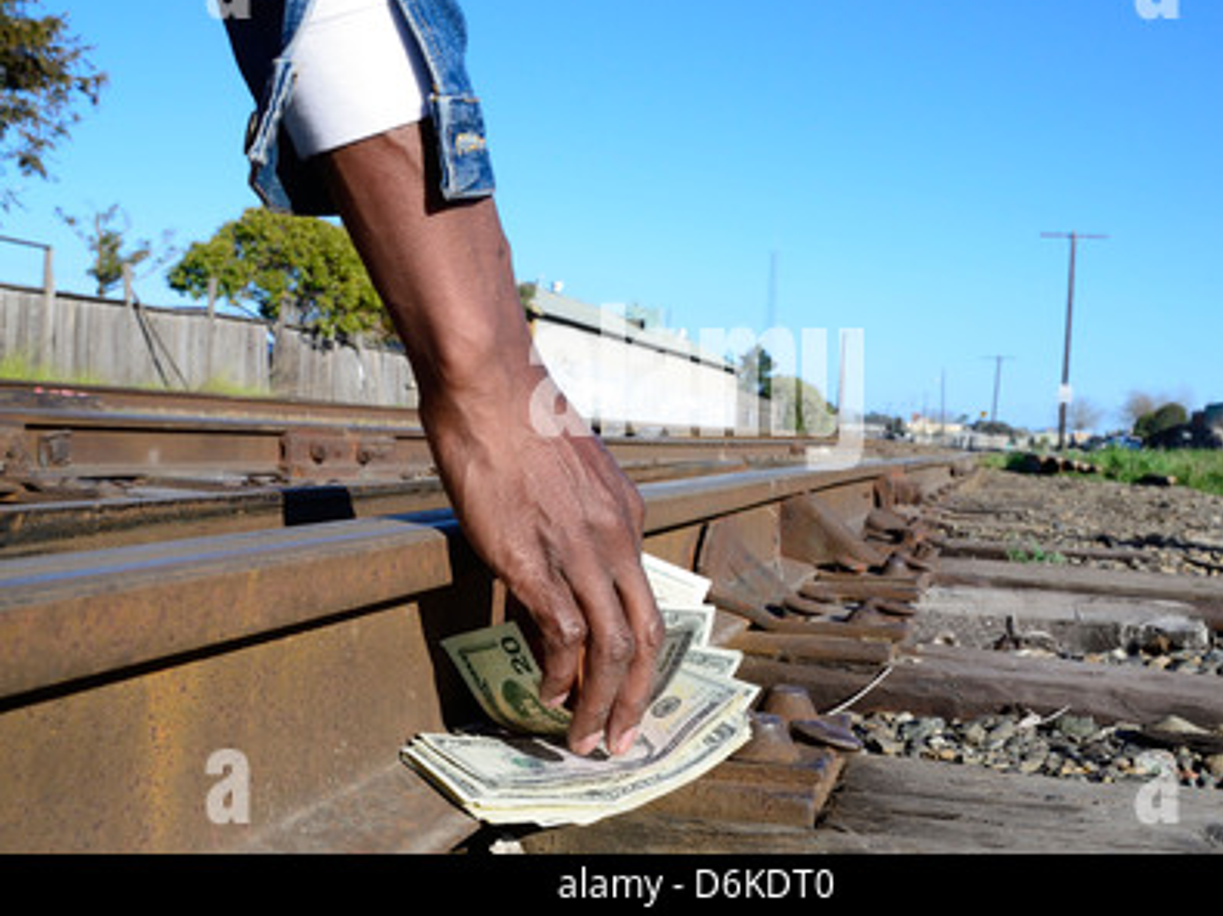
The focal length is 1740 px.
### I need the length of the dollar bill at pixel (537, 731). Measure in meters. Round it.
Roughly 0.15 metres

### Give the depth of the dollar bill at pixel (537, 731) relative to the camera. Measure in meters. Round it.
Roughly 0.76 metres

